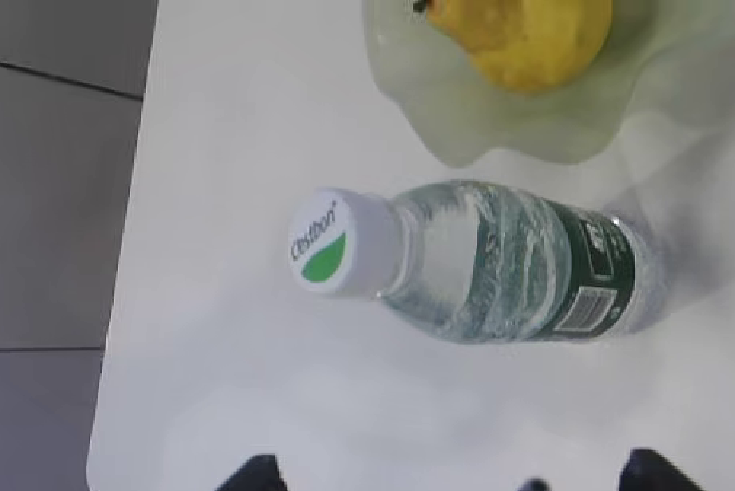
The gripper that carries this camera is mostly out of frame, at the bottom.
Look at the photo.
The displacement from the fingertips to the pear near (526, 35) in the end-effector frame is 3.9cm right, 5.7cm up and 23.1cm forward.
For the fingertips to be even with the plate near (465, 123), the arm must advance 25.0cm.
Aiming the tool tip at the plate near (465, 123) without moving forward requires 1.4cm right and 1.8cm up.
